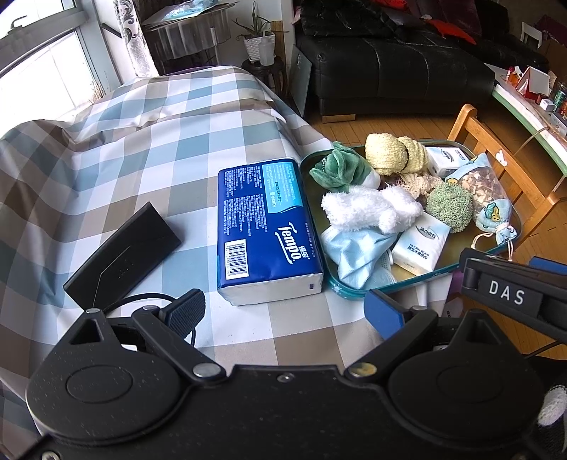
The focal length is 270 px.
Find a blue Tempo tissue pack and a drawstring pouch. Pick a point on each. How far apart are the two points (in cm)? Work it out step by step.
Blue Tempo tissue pack: pixel (266, 230), depth ≈ 24.8 cm
Drawstring pouch: pixel (489, 191), depth ≈ 25.6 cm
Gap in the image plane ≈ 27.7 cm
Depth gap = 25.6 - 24.8 = 0.8 cm
Straight-line distance = √(gap in the image plane² + depth gap²) = √(27.7² + 0.8²) = 27.7 cm
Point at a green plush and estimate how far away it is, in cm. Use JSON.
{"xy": [337, 170], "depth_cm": 29.2}
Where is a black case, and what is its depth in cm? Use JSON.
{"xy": [121, 255], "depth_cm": 26.7}
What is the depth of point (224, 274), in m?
0.23
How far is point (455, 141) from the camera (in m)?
0.37
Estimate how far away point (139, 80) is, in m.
0.59
